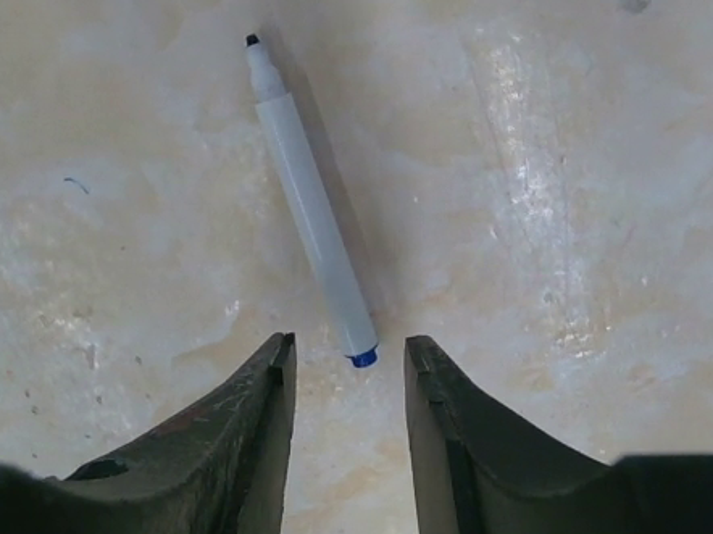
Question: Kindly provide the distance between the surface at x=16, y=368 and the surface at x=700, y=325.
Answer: Roughly 18.8 centimetres

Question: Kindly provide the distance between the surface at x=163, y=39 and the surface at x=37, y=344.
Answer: Roughly 9.0 centimetres

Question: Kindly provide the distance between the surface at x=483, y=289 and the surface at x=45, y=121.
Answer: Roughly 11.6 centimetres

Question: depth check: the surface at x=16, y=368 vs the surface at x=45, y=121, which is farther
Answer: The surface at x=16, y=368

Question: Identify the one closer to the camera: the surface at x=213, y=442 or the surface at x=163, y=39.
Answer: The surface at x=213, y=442

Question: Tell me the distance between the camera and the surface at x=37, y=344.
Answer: Roughly 17.4 centimetres

